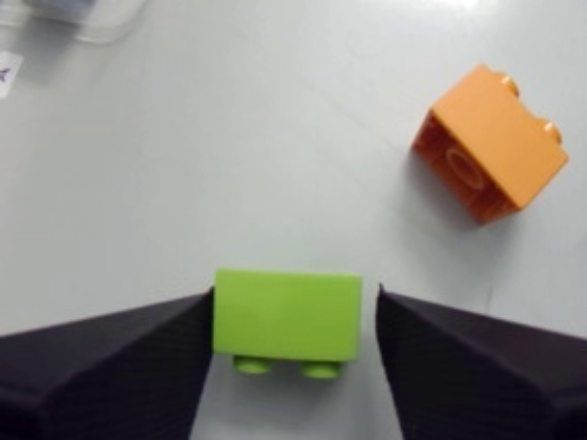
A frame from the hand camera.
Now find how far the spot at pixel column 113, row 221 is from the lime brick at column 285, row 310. roughly 7.2 cm
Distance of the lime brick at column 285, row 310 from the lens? roughly 9.3 cm
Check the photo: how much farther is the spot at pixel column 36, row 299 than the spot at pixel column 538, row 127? roughly 4.0 cm
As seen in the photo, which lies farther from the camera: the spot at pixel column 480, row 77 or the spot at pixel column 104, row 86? the spot at pixel column 104, row 86
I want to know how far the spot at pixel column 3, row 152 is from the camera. roughly 14.5 cm
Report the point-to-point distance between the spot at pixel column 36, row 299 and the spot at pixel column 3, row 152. roughly 5.5 cm
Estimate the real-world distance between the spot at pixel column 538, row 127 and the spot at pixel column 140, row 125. roughly 11.4 cm
